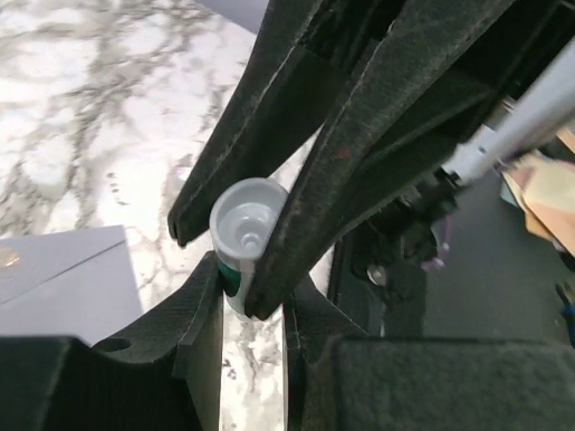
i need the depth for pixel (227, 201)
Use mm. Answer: 98 mm
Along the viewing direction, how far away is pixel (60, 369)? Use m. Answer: 0.032 m
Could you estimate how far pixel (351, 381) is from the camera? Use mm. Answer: 32 mm
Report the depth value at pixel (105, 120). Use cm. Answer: 49.8 cm
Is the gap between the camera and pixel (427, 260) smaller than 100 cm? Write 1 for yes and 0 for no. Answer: 1
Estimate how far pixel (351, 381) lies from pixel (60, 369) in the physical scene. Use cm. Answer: 2.1 cm
